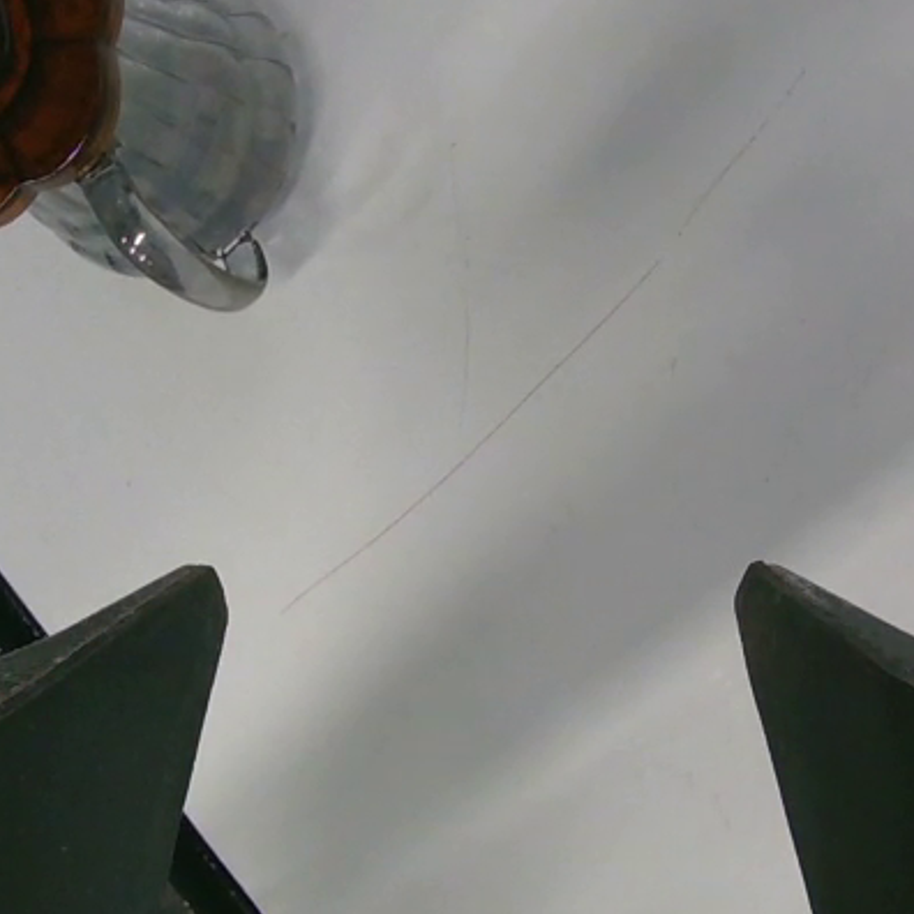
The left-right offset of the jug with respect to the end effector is 12.6cm to the left.
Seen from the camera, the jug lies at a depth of 23.5cm.
